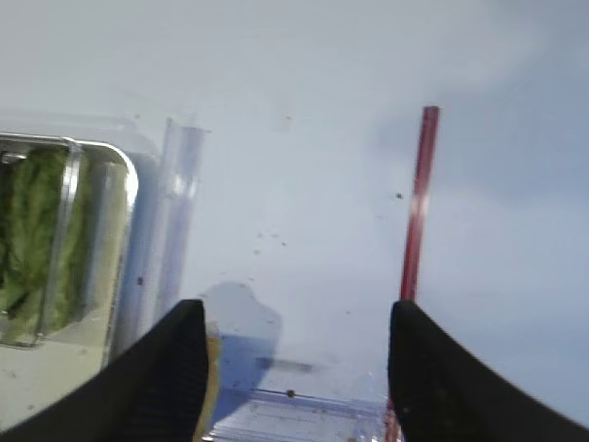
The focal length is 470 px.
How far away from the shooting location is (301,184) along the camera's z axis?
1.101ft

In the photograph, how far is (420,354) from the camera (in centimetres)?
9.4

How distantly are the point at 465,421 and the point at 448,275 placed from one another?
26.1 cm

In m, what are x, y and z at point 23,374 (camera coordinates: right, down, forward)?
(-0.194, 0.110, 0.350)

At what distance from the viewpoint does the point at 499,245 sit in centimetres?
31.8

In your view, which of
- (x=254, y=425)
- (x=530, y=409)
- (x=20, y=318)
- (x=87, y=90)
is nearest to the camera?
(x=530, y=409)

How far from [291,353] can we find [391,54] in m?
0.221

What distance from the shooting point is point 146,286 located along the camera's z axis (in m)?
0.345

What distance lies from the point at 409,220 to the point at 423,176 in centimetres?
3.2

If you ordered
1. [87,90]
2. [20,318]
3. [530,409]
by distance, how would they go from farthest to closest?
[87,90] > [20,318] > [530,409]

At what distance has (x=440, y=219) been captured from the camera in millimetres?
323

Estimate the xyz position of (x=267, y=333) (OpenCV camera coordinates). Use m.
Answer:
(-0.019, 0.078, 0.334)

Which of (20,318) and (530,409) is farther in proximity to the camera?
(20,318)

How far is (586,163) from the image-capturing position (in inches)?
12.35

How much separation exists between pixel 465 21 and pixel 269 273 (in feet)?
0.727

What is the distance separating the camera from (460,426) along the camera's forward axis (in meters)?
0.074

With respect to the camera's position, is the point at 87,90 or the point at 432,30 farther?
the point at 87,90

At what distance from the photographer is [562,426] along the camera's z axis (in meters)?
0.068

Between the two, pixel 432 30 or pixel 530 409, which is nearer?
pixel 530 409

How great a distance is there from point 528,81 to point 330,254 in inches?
7.02

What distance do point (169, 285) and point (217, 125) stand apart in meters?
0.121

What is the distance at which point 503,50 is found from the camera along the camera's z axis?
32.3 cm

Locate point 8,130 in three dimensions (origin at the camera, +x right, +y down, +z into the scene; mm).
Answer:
(-216, -68, 362)
